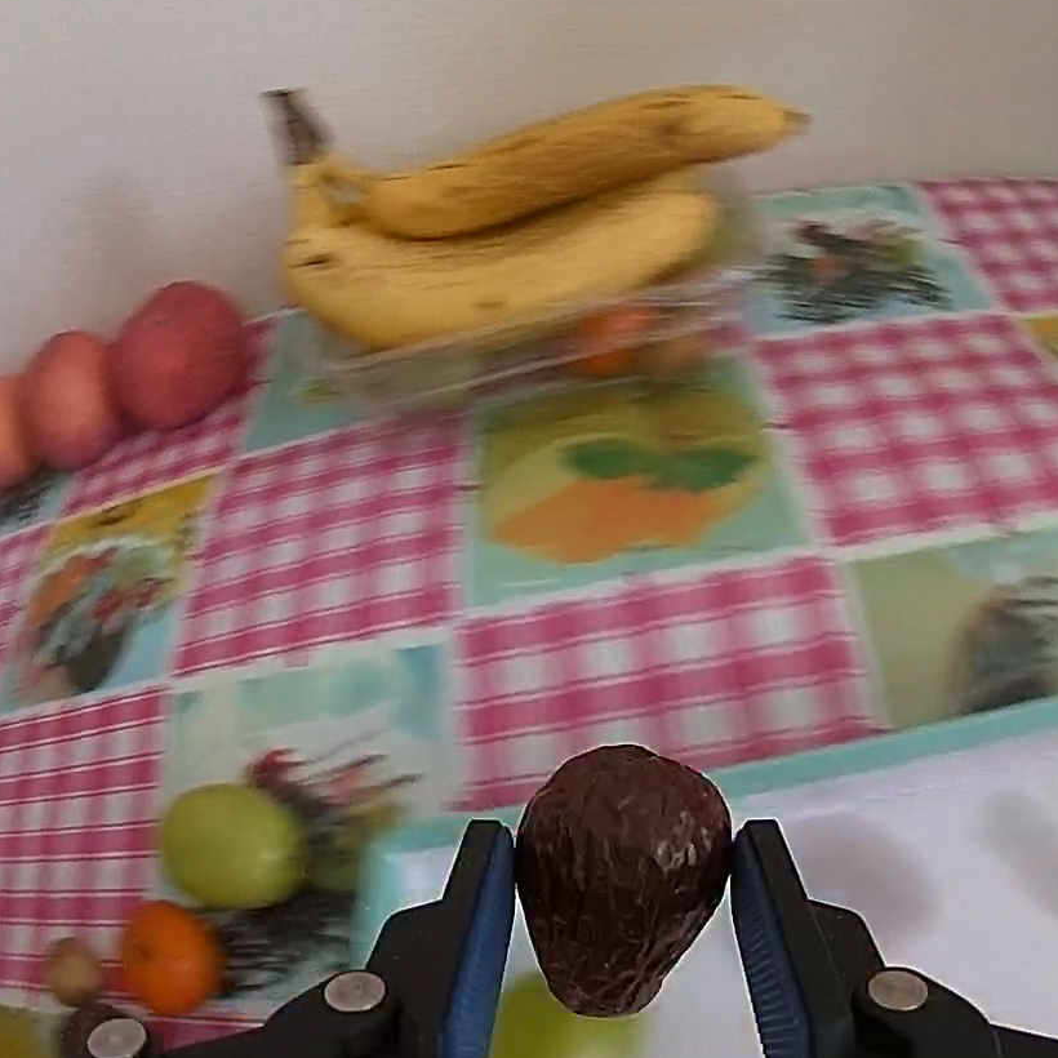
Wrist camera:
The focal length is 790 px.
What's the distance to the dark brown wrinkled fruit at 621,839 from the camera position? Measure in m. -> 0.112m
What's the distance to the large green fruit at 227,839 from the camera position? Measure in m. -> 0.203m
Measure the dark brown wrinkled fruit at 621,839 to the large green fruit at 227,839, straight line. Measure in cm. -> 14.7cm
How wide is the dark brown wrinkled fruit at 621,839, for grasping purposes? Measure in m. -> 0.033m
